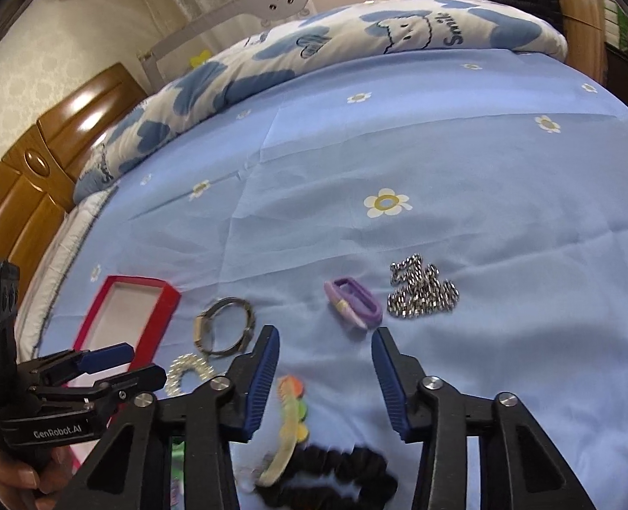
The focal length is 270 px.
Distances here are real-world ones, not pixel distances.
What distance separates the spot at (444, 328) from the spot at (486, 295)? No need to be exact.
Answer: Somewhere around 4 centimeters.
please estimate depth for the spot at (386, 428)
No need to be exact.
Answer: About 14 centimeters.
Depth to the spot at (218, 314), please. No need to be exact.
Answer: About 25 centimeters from the camera.
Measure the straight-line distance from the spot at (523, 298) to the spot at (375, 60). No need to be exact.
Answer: That's roughly 66 centimeters.
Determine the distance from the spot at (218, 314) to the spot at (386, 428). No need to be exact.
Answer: Looks like 19 centimeters.
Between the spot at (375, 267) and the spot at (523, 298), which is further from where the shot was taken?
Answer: It's the spot at (375, 267).
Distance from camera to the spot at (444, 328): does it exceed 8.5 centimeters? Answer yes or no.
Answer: yes
